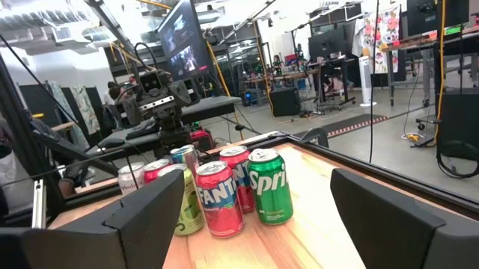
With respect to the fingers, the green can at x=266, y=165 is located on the right.
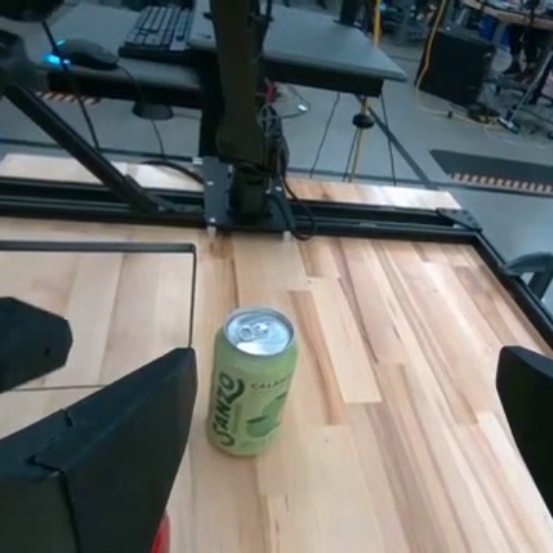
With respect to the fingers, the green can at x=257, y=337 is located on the left.
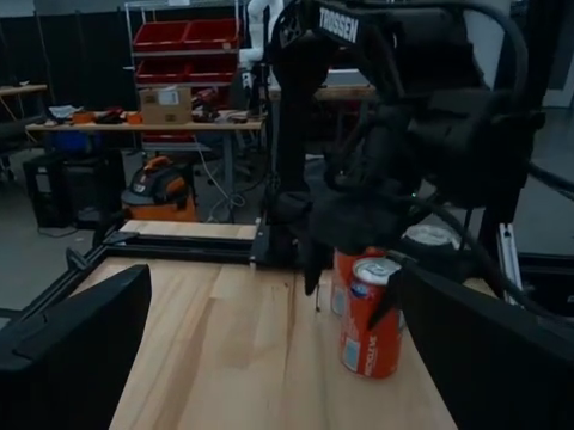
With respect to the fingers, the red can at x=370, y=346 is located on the right.
